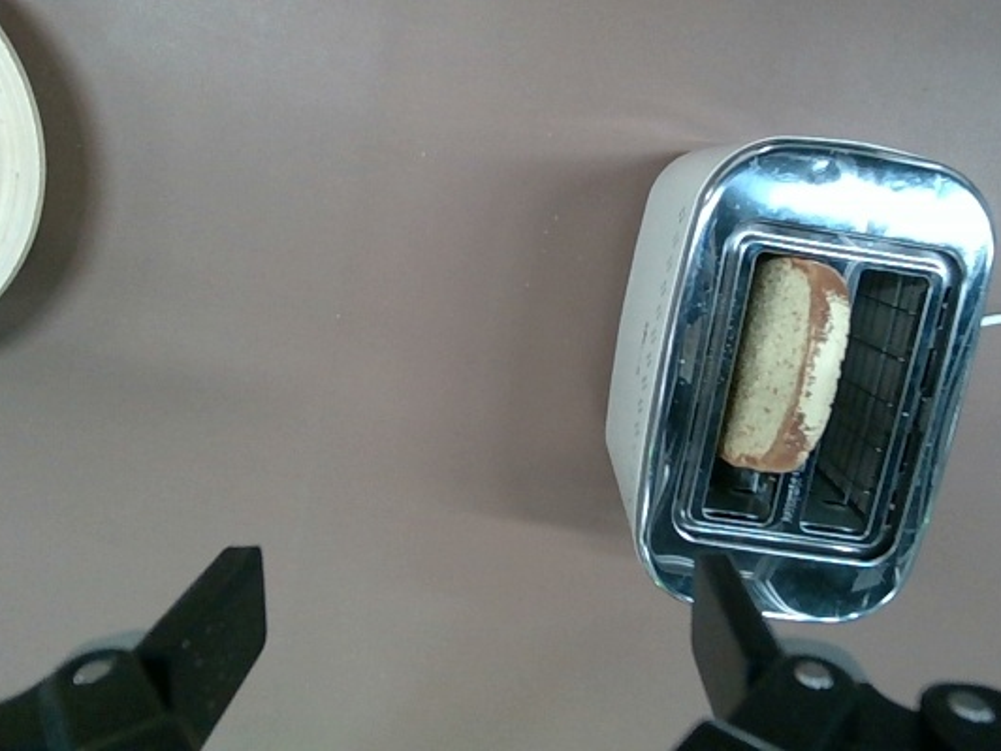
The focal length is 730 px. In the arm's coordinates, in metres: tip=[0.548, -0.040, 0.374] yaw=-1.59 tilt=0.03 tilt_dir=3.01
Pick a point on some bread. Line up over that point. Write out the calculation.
Bread: at (783, 366)
Spot straight below the gripper: (515, 309)
Gap right in the picture ≈ 0.127 m
Gap up in the picture ≈ 0.003 m
Picture right, in the arm's axes = (cos(yaw), sin(yaw)) = (cos(-1.59), sin(-1.59)) = (-0.019, -1.000)
Picture up, in the arm's axes = (-sin(yaw), cos(yaw)) = (1.000, -0.019)
Move = gap right * picture right + gap up * picture up = 0.127 * (-0.019, -1.000) + 0.003 * (1.000, -0.019) = (0.001, -0.127) m
Target = tip + move = (0.548, -0.040) + (0.001, -0.127) = (0.549, -0.167) m
Length of the move = sqrt(0.001^2 + (-0.127)^2) = 0.127 m
Lined up before moving (within 0.02 m)? 0.127 >= 0.02, so no
